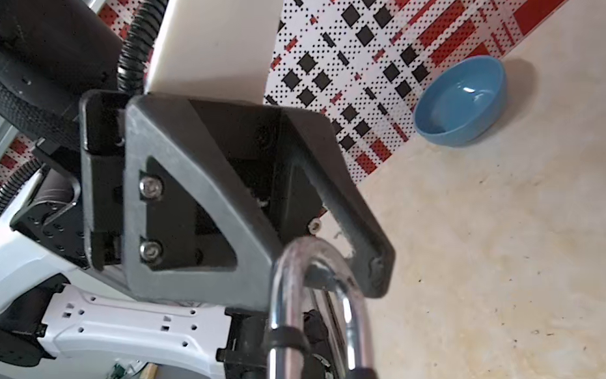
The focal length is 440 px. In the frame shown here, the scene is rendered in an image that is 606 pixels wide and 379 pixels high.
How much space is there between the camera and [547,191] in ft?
1.545

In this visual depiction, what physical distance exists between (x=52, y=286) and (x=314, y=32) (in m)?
0.447

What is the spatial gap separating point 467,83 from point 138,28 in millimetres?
526

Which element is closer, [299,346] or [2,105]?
[299,346]

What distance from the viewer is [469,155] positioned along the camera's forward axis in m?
0.572

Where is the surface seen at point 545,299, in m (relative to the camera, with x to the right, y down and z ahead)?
(0.221, 0.097, 0.406)

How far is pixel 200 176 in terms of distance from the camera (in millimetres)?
124

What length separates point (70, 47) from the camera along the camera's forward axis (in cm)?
20.1

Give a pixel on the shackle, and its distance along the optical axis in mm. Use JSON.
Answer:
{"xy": [284, 308], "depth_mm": 89}

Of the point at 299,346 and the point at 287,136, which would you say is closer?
the point at 299,346

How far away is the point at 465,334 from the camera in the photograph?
0.436m

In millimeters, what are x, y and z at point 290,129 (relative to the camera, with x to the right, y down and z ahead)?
(-5, -20, 170)

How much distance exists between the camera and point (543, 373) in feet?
1.213

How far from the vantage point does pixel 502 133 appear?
1.829 feet

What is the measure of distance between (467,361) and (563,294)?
101mm

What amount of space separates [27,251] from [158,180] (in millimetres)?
222

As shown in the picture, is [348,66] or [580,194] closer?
[580,194]

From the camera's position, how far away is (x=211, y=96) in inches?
7.07
